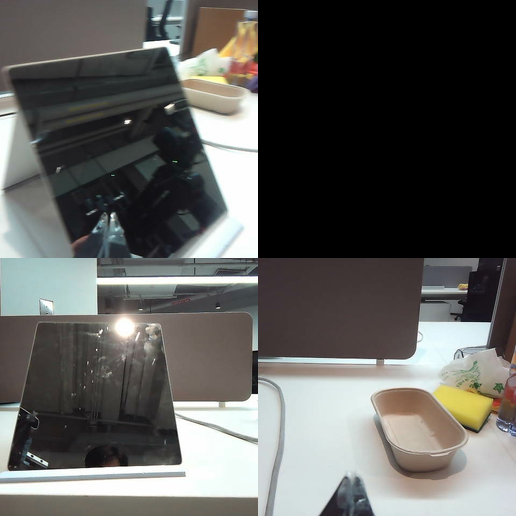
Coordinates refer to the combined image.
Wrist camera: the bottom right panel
Relative to the TCP, is the yellow sponge at 464,406 off to the right? Write 1 for yes and 0 for no. Answer: 1
how much further forward from the fingertips to the beige tray at 418,427
I need it in cm. Answer: Around 25.6 cm.
right shift needed to reach the beige tray at 418,427? Write 1 for yes and 0 for no. Answer: 1
Forward gap along the tool axis between gripper tips and the yellow sponge at 464,406? I need it in cm. Answer: Around 28.1 cm.
